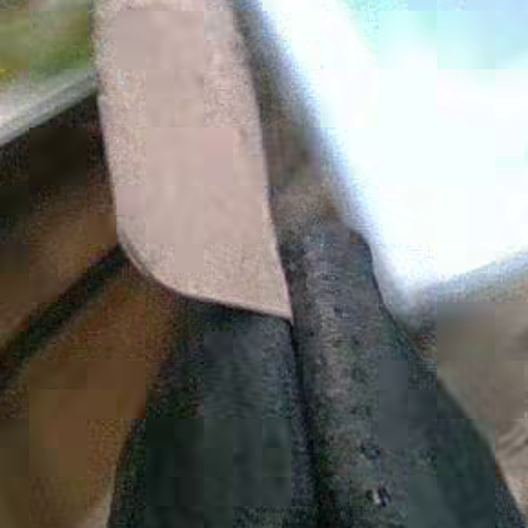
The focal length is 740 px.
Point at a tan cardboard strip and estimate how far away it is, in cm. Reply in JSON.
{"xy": [168, 106], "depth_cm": 9.3}
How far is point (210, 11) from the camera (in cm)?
10.5
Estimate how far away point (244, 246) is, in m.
0.08
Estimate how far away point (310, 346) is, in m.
0.07
